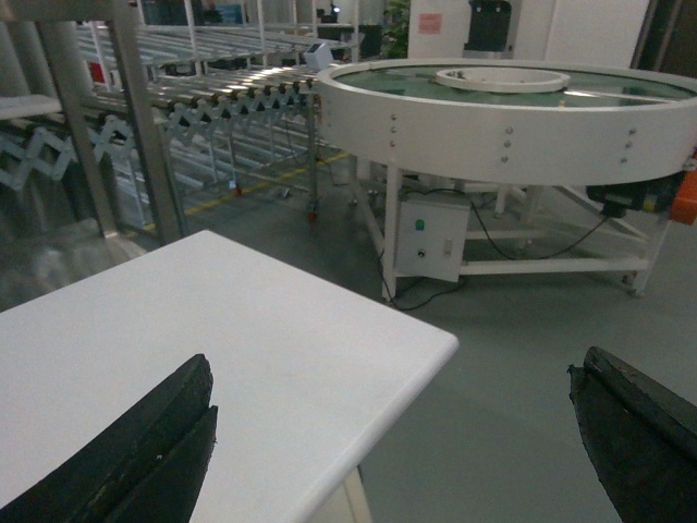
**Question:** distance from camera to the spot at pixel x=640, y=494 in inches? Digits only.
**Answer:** 3.2

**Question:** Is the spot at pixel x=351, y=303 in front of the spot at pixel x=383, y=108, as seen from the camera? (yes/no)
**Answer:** yes

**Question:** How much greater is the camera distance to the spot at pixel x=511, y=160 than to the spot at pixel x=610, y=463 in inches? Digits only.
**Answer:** 52.1

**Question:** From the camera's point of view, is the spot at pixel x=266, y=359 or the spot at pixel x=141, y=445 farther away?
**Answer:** spot at pixel x=266, y=359

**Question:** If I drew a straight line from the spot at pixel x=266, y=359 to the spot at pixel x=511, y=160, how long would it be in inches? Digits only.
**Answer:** 46.9

